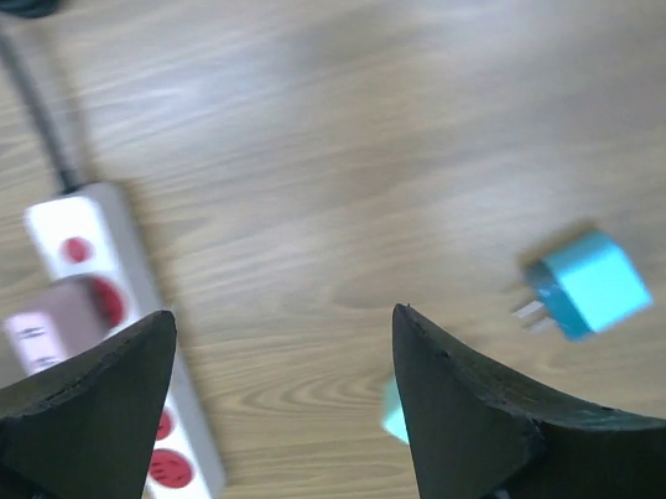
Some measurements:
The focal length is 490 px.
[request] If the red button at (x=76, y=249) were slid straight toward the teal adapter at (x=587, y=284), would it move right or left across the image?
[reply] right
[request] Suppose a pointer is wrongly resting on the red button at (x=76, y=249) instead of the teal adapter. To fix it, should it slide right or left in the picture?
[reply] right
